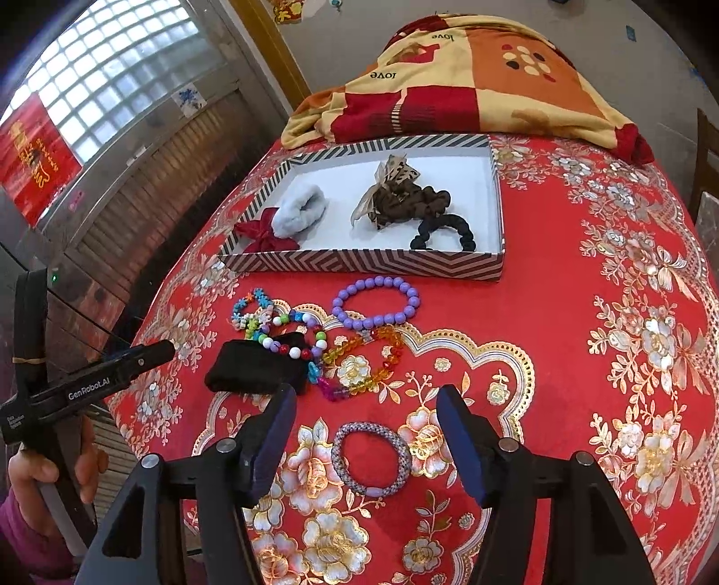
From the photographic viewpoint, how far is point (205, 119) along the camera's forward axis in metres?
0.483

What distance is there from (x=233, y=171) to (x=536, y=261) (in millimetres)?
739

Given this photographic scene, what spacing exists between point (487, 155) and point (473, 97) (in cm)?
13.8

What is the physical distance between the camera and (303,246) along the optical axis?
319 mm

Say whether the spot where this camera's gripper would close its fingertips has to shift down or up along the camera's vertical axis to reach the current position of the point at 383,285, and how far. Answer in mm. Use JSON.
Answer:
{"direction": "up", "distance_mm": 67}

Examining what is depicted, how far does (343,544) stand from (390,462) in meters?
0.076

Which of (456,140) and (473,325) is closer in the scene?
(473,325)

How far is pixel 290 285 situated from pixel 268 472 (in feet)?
0.791

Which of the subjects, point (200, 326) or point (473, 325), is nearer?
point (473, 325)

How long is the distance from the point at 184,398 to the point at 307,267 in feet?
0.699

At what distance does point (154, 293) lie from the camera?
19.73 inches

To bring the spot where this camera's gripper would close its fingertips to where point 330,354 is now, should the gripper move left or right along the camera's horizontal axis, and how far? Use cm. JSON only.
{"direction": "left", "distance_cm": 2.7}

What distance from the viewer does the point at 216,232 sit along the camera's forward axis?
43.9 centimetres

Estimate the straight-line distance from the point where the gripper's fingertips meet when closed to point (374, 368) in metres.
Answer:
0.090

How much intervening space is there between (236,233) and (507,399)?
0.360 meters

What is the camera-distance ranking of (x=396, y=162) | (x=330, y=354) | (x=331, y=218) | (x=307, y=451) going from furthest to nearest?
(x=331, y=218) → (x=396, y=162) → (x=330, y=354) → (x=307, y=451)

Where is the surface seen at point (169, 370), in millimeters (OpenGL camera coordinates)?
(-260, -69, -305)

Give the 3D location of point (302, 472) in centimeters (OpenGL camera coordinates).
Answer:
(-4.7, -12.1, -19.2)

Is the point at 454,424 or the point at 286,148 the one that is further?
the point at 286,148

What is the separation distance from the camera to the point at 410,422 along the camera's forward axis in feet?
0.619

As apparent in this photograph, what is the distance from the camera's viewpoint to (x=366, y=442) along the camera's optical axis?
190 mm

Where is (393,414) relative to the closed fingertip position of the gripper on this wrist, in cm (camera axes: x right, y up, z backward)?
(2.2, -3.4, -6.6)

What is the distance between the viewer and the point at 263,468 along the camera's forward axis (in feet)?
0.243

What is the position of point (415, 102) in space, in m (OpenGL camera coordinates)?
(0.091, 0.365, -0.357)

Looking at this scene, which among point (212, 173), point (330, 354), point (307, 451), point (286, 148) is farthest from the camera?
point (212, 173)

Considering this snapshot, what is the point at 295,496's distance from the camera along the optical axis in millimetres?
183

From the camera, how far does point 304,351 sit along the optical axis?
0.223m
